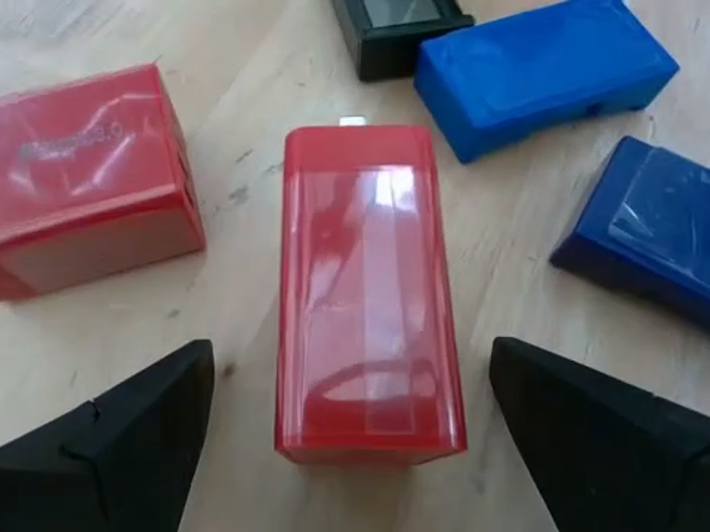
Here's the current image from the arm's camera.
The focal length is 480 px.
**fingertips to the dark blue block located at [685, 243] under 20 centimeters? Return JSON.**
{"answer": true}

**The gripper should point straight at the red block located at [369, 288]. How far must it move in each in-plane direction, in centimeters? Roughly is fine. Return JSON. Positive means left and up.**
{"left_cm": 0, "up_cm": 3}

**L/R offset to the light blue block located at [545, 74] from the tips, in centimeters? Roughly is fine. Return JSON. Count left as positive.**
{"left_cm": -6}

